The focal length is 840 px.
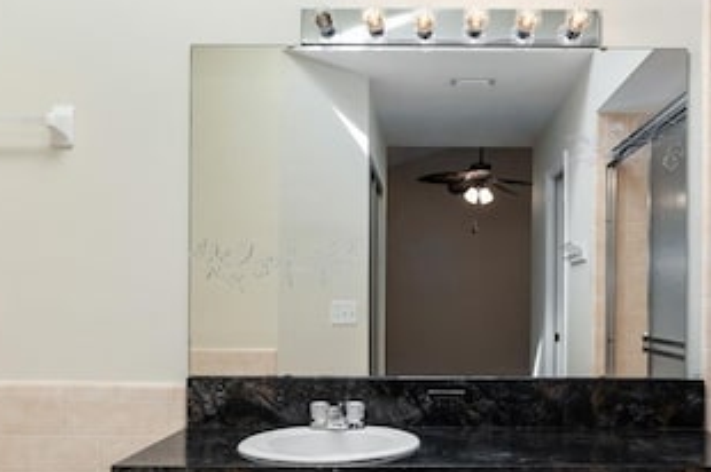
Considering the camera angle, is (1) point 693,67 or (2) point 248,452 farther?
(1) point 693,67

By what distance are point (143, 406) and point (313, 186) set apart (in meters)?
0.82

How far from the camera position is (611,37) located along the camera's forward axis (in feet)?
8.20

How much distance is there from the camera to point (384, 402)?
2.44m

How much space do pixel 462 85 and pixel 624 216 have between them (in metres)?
0.62

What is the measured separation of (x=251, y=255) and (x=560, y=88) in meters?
1.04

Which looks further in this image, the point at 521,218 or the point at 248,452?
the point at 521,218

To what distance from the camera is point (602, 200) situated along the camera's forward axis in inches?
96.8

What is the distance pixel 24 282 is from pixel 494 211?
140 centimetres

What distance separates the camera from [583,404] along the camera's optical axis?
7.87 ft

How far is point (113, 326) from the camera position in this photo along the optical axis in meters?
2.56

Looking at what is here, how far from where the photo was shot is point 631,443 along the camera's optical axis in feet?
7.00

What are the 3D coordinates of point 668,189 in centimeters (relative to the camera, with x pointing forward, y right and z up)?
(245, 93, 14)

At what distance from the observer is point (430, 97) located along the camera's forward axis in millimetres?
2530

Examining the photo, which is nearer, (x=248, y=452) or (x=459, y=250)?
(x=248, y=452)

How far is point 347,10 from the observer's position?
8.40 feet

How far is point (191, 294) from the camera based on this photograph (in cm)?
252

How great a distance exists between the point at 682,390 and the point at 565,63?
1027 millimetres

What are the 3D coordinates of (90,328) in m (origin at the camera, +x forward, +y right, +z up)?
(2.56, -0.78, -0.28)

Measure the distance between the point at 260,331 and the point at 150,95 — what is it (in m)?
0.77

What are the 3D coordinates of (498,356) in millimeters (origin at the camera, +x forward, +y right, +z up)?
(2444, 425, -356)
